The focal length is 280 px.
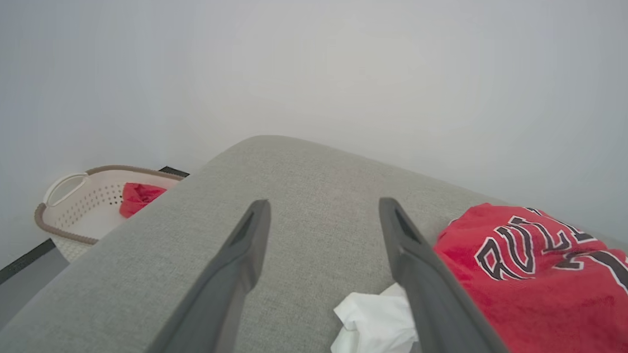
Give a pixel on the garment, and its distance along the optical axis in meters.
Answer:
[558, 303], 0.194 meters

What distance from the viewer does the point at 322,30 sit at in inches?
22.66

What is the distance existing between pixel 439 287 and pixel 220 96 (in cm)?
76.3

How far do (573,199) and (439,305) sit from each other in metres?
0.82

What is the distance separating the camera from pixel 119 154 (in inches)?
29.84

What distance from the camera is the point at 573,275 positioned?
0.669 feet

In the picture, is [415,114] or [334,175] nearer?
[334,175]

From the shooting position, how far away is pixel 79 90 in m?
0.59

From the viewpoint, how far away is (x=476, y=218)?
0.911 feet

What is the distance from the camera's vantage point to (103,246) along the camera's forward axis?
282mm

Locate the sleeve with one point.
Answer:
[375, 324]

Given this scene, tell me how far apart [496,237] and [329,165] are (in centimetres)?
26.4

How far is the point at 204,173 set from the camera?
40.8cm

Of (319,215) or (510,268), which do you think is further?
(319,215)

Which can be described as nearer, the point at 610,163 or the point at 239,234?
the point at 239,234

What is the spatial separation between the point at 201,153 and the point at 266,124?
260 millimetres

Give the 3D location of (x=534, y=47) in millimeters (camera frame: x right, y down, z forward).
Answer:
(427, -249, 486)

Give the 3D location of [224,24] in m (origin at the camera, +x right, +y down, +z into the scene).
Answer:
(-0.208, -0.353, 0.627)

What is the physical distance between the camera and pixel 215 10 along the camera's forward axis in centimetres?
61.5
